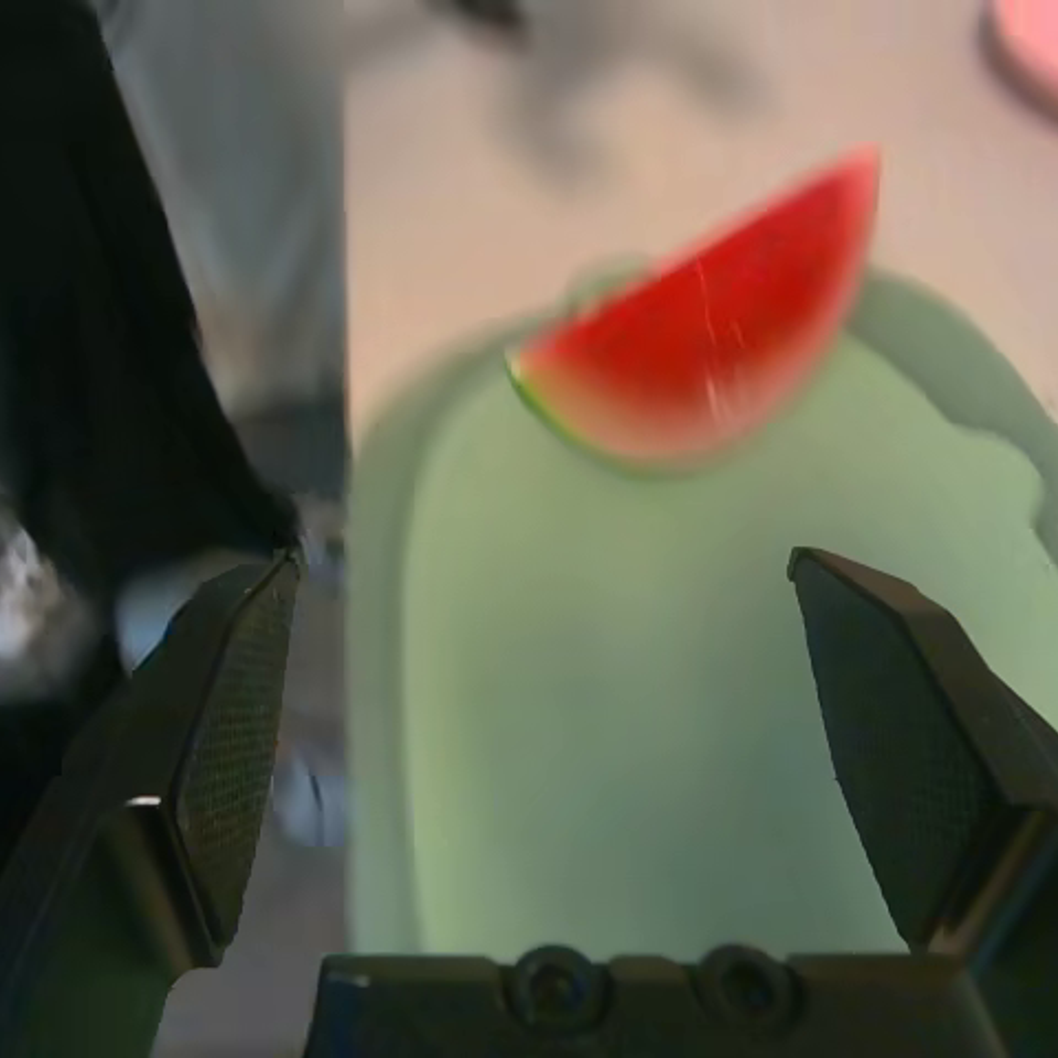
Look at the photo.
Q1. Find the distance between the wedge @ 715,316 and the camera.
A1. approximately 251 millimetres

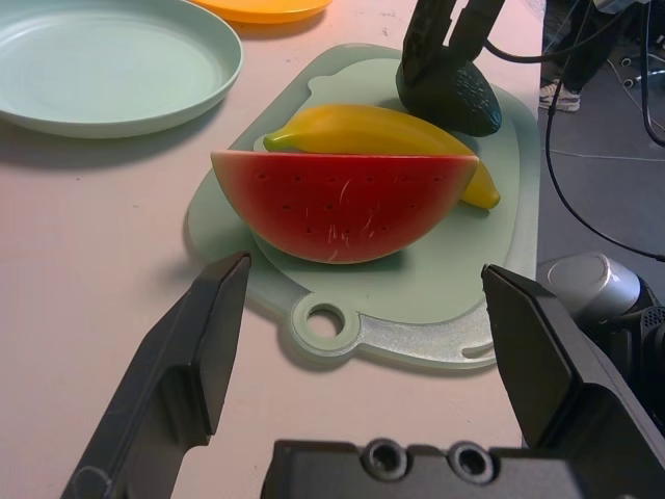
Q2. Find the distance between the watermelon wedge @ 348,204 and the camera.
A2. approximately 205 millimetres

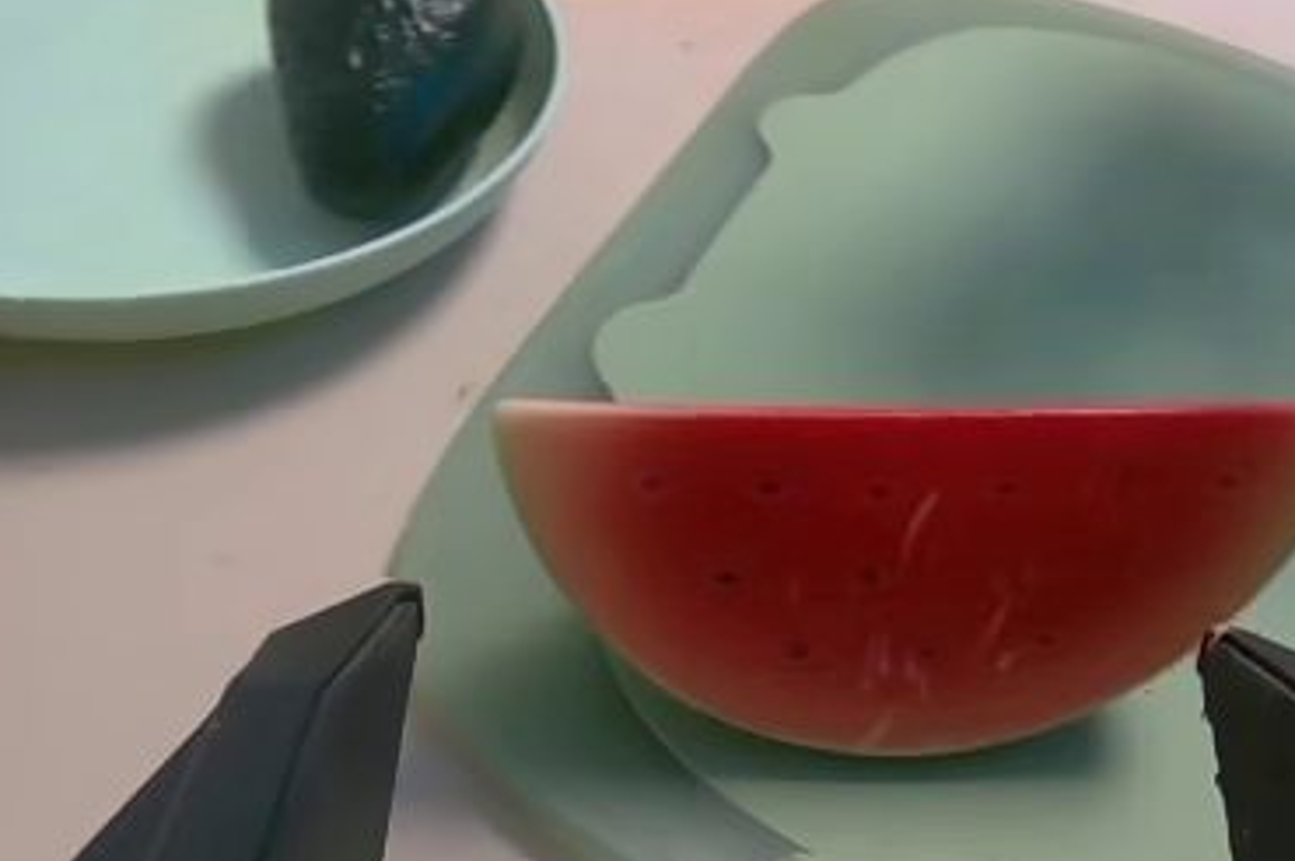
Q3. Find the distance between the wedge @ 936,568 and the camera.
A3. approximately 209 millimetres

